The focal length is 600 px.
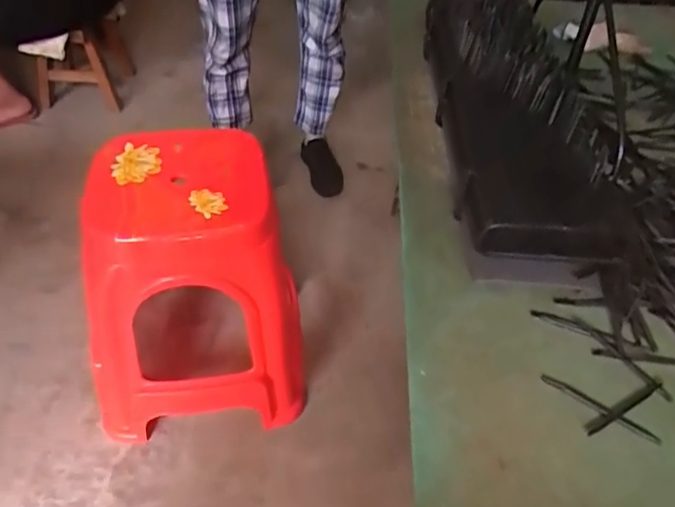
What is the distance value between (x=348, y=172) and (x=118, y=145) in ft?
2.605

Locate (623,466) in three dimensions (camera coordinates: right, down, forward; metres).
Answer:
(0.238, 0.178, 0.518)

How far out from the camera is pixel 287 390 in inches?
44.17

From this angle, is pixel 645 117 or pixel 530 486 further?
pixel 645 117

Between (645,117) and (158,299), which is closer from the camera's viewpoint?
(645,117)

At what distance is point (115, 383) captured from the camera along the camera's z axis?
1057mm

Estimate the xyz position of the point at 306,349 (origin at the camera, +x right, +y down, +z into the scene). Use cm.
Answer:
(-7.1, 21.4, 133.8)

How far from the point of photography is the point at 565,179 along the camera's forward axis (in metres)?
0.670

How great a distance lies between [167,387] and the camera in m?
1.044

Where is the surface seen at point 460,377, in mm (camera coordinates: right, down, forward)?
(115, 117, 574)

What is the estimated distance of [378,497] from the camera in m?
1.104

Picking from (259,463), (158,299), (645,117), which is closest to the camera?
(645,117)

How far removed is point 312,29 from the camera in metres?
1.361

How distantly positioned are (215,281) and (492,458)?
1.756 feet

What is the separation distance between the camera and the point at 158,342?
4.352 feet

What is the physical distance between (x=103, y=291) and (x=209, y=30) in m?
0.720

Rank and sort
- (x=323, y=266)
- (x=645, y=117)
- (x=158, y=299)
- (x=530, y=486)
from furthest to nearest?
(x=323, y=266)
(x=158, y=299)
(x=645, y=117)
(x=530, y=486)

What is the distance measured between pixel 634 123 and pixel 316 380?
761mm

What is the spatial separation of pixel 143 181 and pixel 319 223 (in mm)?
641

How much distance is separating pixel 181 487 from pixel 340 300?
0.585 m

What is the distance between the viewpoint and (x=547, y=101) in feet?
2.342

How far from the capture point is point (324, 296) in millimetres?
1487
